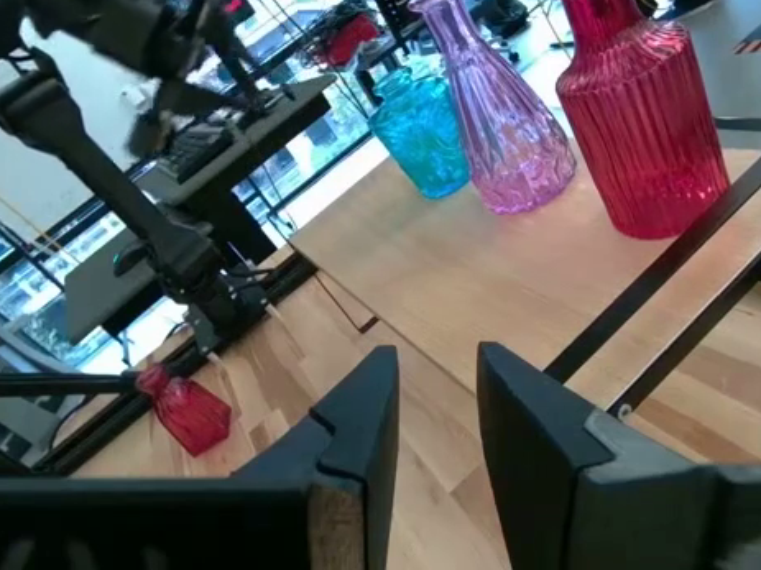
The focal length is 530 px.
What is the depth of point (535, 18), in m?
3.484
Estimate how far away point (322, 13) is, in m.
2.803
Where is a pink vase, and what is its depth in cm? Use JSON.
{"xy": [516, 148], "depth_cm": 33.7}
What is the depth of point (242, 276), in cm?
86.2
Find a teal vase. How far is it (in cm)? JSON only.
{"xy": [415, 119], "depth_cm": 40.1}
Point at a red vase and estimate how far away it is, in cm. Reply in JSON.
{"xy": [630, 87], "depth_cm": 22.5}
